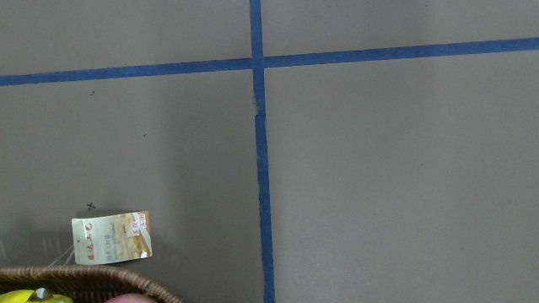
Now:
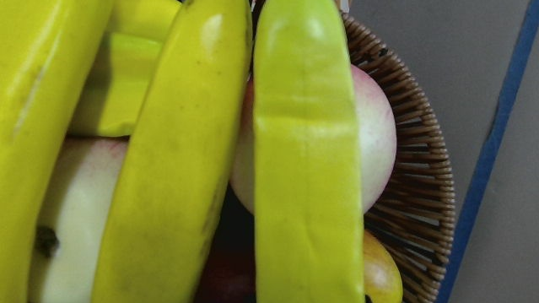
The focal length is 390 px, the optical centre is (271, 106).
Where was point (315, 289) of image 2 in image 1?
out of view
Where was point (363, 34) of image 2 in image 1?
[133, 280]
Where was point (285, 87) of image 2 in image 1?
out of view
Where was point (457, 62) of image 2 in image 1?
[228, 247]
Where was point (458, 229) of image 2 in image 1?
out of view
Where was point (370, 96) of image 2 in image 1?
out of view
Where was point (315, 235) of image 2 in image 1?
out of view
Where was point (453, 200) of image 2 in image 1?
out of view
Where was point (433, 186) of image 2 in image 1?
out of view
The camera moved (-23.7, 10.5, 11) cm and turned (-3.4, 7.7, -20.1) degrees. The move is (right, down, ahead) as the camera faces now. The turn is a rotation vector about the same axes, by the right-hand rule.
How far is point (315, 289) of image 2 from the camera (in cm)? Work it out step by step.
In image 1: out of view, so can't triangulate
Depth ≈ 11.2 cm
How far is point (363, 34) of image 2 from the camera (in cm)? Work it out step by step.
In image 1: (133, 280)
Lens distortion: small
With the camera's turn undone = (133, 280) rotated by (3.4, -7.7, 20.1) degrees = (24, 195)
Parallax in x = 24 − 363 = -339 px
Pixels from centre = 24 − 271 = -247 px
Depth = (focal length × move right − pixels from centre × move ahead) / parallax = (390 × (-23.7) − (-247) × 11) / (-339) = (-9243 − (-2717)) / (-339) = -6526 / (-339) = 19.3 cm
